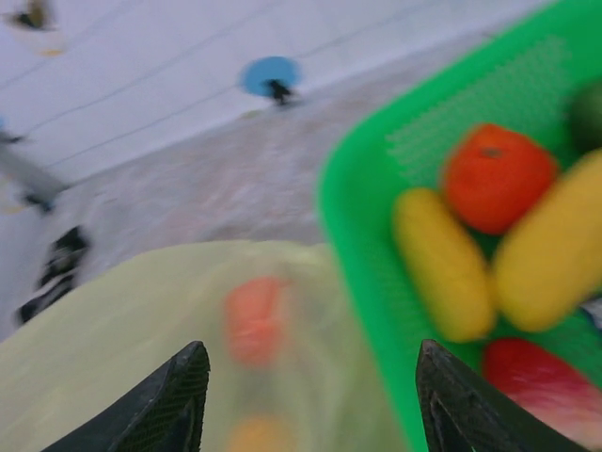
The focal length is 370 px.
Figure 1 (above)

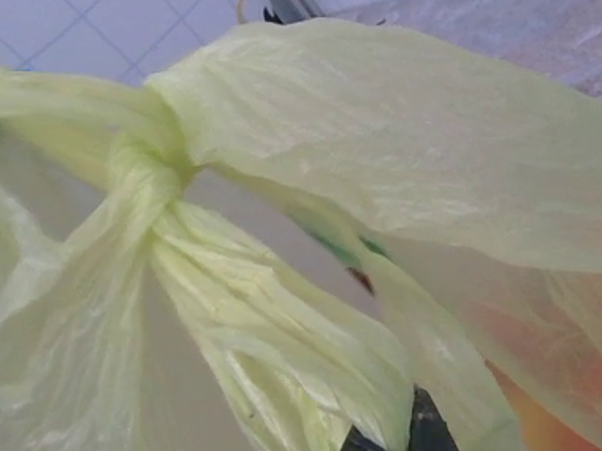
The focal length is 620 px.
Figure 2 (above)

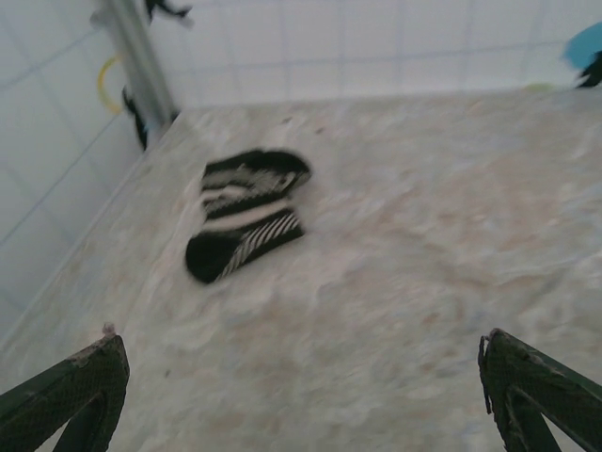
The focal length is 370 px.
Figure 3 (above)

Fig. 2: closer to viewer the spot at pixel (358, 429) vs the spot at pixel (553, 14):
spot at pixel (358, 429)
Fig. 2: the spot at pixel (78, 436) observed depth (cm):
14.5
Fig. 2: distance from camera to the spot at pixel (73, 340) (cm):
14.1
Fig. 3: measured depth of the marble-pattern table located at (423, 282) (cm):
26.2
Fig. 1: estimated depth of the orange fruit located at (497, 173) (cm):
23.5
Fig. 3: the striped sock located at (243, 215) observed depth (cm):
31.6
